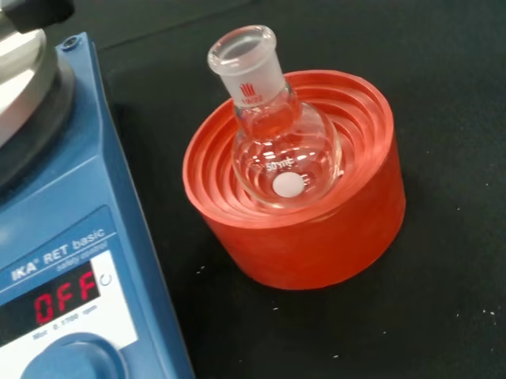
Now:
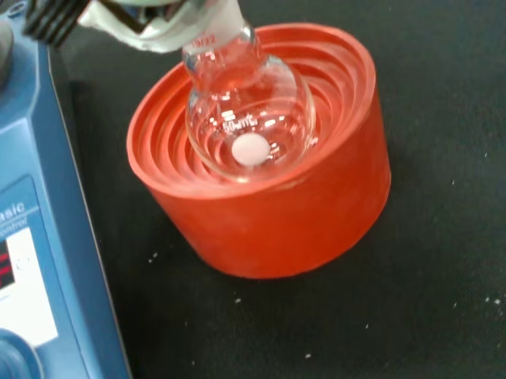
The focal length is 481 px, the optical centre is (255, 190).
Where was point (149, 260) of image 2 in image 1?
[197, 272]
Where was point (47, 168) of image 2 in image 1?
[118, 198]
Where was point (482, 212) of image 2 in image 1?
[483, 236]
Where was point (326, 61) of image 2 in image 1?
[350, 104]
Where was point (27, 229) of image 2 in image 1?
[107, 251]
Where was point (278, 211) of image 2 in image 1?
[312, 238]
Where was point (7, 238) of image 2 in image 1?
[91, 259]
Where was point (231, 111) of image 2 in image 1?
[271, 152]
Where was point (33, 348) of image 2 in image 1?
[118, 350]
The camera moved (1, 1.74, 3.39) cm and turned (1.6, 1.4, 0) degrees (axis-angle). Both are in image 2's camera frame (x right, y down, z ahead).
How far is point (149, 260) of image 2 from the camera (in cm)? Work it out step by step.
Same point in image 1: (197, 272)
Lens distortion: small
Without the rotation = (197, 272) rotated by (-1.6, -1.4, 0) degrees = (185, 286)
Disparity in x = 185 − 149 = 36 px
Pixels from centre = 185 − 255 = -70 px
Depth = (focal length × move right − pixels from centre × move ahead) ÷ disparity = (481 × 1 − (-70) × 3.39) ÷ 36 = (481 − (-237.3)) ÷ 36 = 718.3 ÷ 36 = 20.0 cm
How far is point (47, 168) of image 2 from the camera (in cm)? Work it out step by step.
Same point in image 1: (118, 198)
Lens distortion: small
Without the rotation = (118, 198) rotated by (-1.6, -1.4, 0) degrees = (105, 212)
Disparity in x = 105 − 47 = 58 px
Pixels from centre = 105 − 255 = -150 px
Depth = (focal length × move right − pixels from centre × move ahead) ÷ disparity = (481 × 1 − (-150) × 3.39) ÷ 58 = (481 − (-508.5)) ÷ 58 = 989.5 ÷ 58 = 17.1 cm
